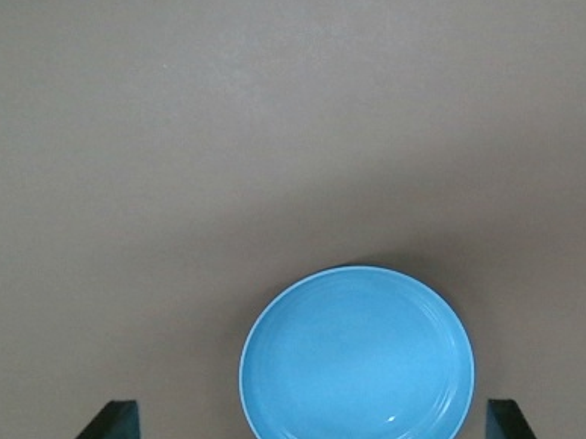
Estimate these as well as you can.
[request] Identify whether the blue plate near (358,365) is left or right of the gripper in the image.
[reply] right
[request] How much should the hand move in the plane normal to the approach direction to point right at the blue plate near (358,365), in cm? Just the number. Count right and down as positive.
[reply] (1.6, 11.9)
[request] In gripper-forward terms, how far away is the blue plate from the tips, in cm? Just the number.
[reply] 33.6
